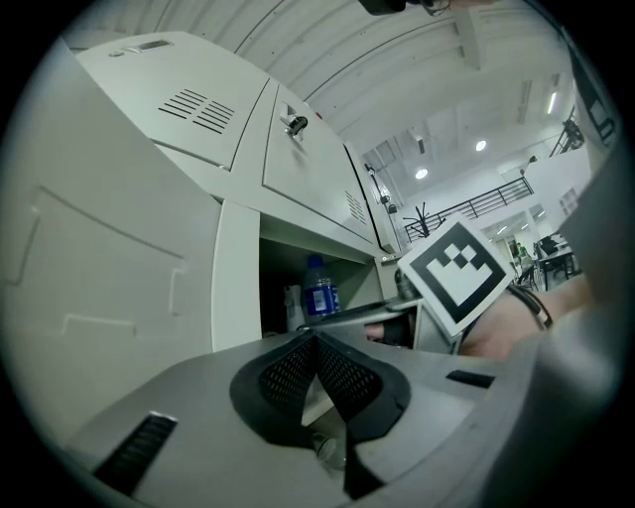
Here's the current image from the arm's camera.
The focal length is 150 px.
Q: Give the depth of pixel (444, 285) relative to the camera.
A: From the lens, pixel (444, 285) is about 0.079 m away.
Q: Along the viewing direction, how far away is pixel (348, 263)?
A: Measured from the camera, pixel (348, 263) is 0.349 m away.
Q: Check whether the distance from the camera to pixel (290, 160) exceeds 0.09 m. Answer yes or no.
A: yes
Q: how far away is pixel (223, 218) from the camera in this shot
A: Pixel (223, 218) sits 0.089 m from the camera.
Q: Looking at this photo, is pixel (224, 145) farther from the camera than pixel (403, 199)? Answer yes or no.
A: no
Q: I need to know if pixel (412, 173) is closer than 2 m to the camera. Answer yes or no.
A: no
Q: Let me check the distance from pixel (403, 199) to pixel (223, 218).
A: In the real scene, pixel (403, 199) and pixel (223, 218) are separated by 6.435 m, point to point.
